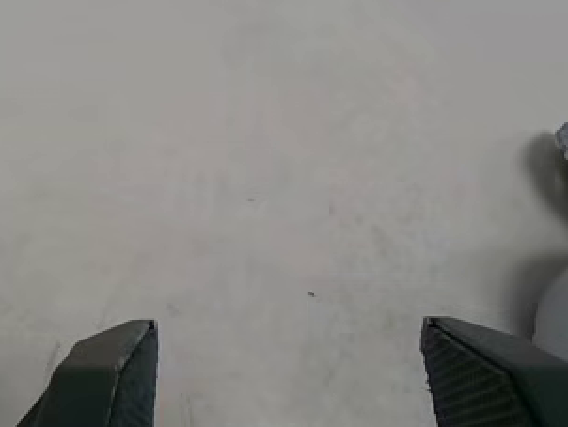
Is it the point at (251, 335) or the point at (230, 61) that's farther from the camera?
the point at (230, 61)
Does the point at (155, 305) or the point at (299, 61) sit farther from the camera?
the point at (299, 61)
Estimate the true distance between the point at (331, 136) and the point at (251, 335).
79 mm
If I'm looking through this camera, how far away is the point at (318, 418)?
161 mm
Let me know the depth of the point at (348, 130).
230 mm
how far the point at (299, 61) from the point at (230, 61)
25 mm
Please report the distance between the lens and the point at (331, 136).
225 mm
